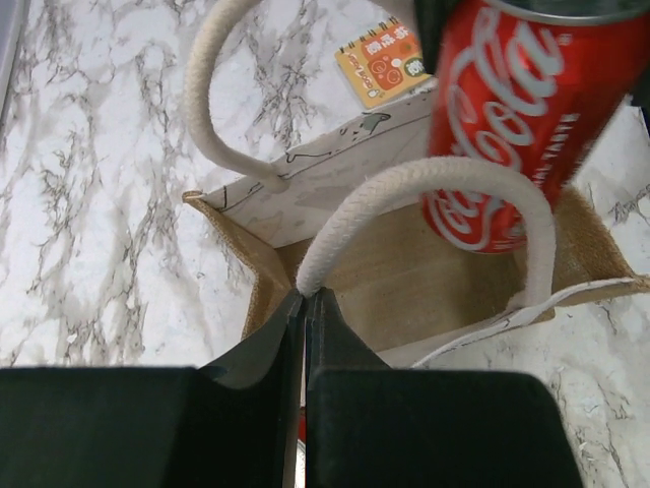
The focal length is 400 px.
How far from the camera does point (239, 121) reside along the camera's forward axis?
43.1 cm

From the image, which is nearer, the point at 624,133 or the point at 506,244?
the point at 506,244

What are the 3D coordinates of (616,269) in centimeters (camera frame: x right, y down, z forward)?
(13.7, 1.0, 18.7)

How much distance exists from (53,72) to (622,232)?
665mm

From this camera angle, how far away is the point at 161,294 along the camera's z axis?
39.6cm

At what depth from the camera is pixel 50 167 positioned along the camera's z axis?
471 millimetres

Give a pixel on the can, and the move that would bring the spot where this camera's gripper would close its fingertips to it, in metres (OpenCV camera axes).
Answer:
(508, 122), offset (0.066, -0.060, -0.019)

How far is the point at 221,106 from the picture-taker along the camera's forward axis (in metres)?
0.441

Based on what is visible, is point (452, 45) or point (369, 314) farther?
point (369, 314)

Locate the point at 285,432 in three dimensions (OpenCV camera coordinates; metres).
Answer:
(-0.008, 0.034, 0.074)

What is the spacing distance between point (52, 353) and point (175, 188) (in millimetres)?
210

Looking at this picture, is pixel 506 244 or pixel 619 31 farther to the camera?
pixel 506 244

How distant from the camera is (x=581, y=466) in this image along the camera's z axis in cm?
28.9

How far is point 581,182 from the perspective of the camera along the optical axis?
1.120 ft

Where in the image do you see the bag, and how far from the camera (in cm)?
[335,173], 25.6 cm

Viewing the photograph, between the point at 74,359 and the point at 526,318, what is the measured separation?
1.364 feet

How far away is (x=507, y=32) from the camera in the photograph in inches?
4.49

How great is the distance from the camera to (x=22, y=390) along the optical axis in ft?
0.106

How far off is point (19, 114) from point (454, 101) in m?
0.585
